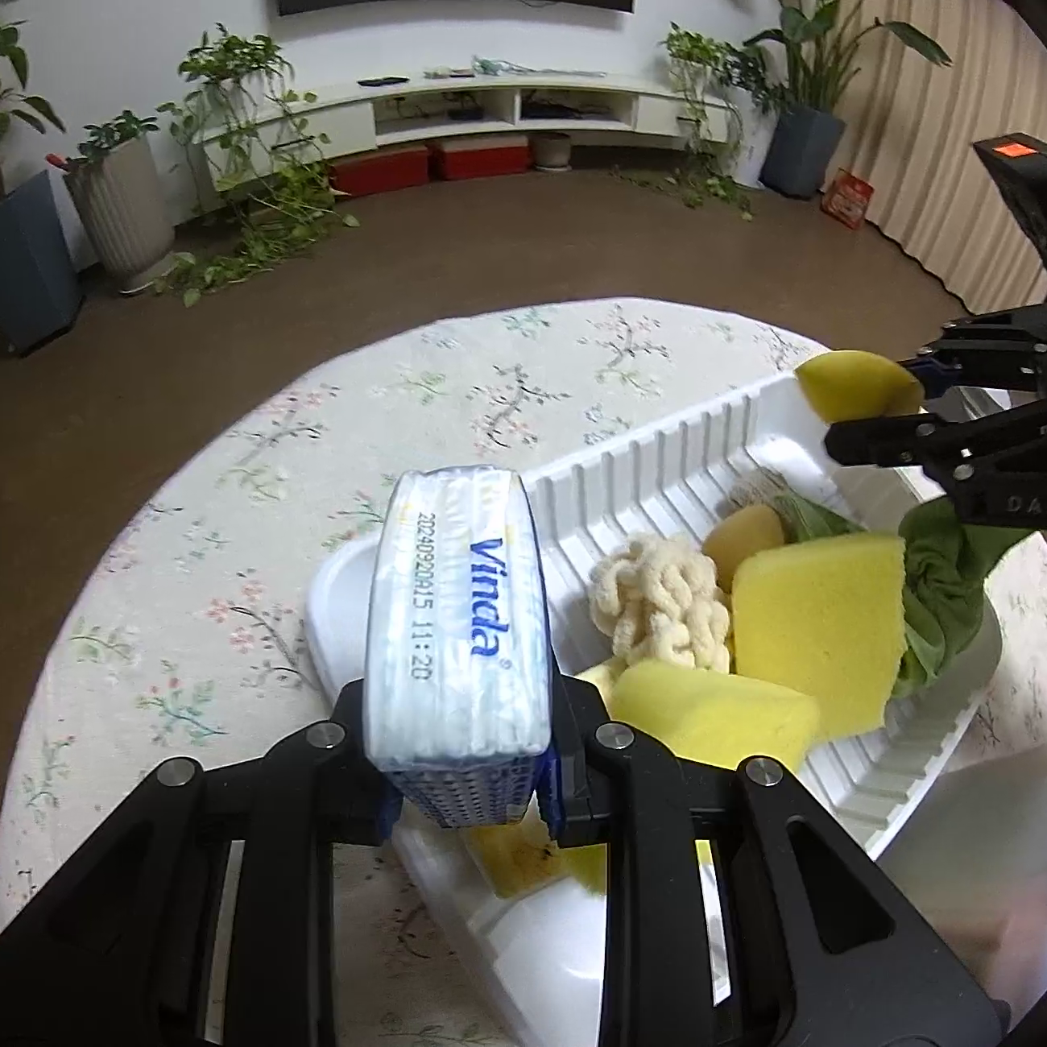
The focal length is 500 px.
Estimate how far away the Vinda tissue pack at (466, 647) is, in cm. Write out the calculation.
Real size ≈ 2.7 cm
Edge pixels: (366, 647), (550, 647)
Apparent size = 550 − 366 = 184 px
Distance = focal length × real size ÷ apparent size = 500 × 2.7 ÷ 184 = 7.3 cm
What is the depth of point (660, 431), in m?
0.20
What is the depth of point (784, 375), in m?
0.22
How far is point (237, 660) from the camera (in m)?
0.17
